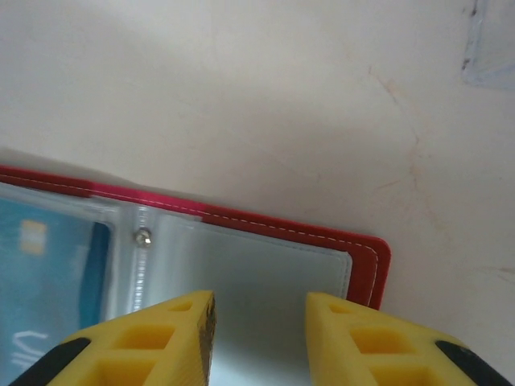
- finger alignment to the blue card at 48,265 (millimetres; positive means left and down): [72, -2]
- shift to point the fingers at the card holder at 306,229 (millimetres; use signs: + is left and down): [-14, -17]
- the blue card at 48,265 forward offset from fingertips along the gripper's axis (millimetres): 14
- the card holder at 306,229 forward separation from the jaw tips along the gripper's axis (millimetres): 16
